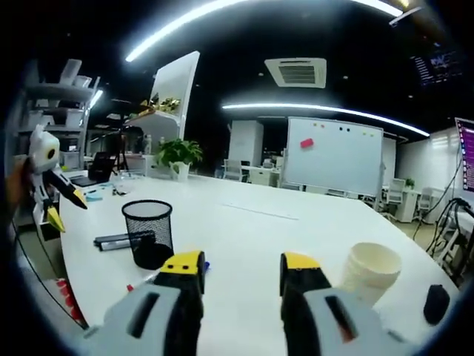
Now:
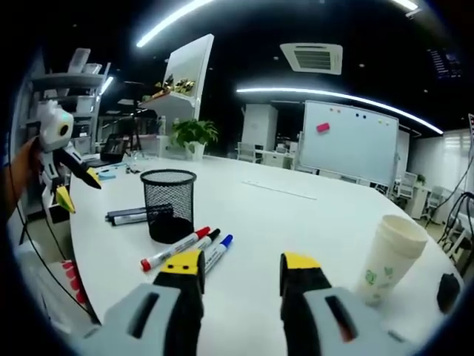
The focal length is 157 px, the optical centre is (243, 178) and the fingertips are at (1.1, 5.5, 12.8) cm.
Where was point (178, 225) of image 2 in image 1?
[160, 252]
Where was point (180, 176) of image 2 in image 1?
[157, 208]
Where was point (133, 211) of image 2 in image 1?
[119, 237]
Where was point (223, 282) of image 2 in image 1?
[210, 301]
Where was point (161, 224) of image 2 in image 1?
[143, 252]
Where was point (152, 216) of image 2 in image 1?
[136, 243]
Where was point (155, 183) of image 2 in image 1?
[134, 217]
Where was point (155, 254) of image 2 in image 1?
[139, 280]
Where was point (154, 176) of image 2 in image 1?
[134, 207]
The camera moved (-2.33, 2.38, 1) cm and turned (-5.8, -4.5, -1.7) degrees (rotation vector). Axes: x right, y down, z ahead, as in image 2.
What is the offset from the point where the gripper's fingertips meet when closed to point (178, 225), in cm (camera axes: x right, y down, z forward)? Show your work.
Match in image 1: (160, 252)
Lens distortion: too large to triangulate
Depth ≈ 20.9 cm
Right of the camera ≈ -9.6 cm
Down from the camera ≈ 7.0 cm
Offset = (right, down, depth) − fingertips = (-9.6, 7.0, 20.9) − (1.1, 5.5, 12.8) = (-10.7, 1.5, 8.1) cm
Between the fingers? no
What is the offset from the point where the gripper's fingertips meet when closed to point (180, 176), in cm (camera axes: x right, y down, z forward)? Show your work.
Match in image 1: (157, 208)
Lens distortion: too large to triangulate
Depth ≈ 26.0 cm
Right of the camera ≈ -11.2 cm
Down from the camera ≈ -0.3 cm
Offset = (right, down, depth) − fingertips = (-11.2, -0.3, 26.0) − (1.1, 5.5, 12.8) = (-12.3, -5.8, 13.2) cm
Between the fingers? no
